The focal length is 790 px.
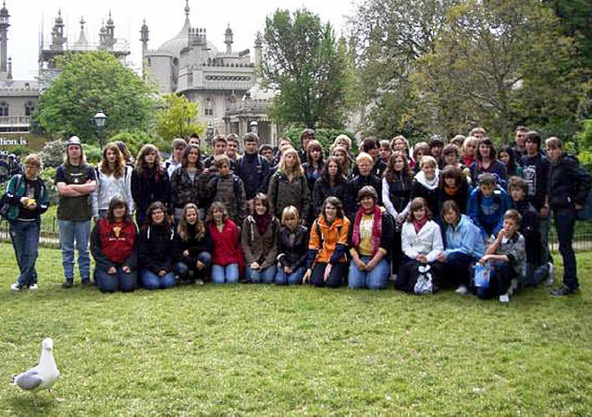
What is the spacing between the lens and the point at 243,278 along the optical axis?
10961mm

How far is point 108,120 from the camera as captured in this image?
186ft

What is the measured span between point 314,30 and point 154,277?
45273mm

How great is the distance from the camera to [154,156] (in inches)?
421

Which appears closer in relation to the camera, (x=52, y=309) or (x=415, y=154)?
(x=52, y=309)

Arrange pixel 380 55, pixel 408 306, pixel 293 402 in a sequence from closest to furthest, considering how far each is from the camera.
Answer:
pixel 293 402
pixel 408 306
pixel 380 55

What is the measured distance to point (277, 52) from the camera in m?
54.2

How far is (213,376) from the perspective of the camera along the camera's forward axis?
651 cm

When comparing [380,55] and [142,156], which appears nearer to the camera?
[142,156]

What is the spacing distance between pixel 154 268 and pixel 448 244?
3893 millimetres

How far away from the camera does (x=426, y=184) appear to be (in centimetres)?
1035

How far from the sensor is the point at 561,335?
7723 millimetres

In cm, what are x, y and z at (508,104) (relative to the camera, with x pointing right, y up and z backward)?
(719, 354, -2661)

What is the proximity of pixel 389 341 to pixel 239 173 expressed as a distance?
4724mm

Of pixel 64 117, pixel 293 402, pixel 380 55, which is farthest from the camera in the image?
pixel 64 117

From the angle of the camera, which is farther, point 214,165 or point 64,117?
point 64,117

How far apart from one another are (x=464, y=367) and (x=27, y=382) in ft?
11.6

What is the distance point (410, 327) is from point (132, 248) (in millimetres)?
4231

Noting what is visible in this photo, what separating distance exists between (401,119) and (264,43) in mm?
22689

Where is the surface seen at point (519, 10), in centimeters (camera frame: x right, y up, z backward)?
(729, 646, -2562)

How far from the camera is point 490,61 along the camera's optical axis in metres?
26.3

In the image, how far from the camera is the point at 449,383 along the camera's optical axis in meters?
6.28

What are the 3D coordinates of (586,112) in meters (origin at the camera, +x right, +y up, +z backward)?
(9.51, 3.14, -25.67)
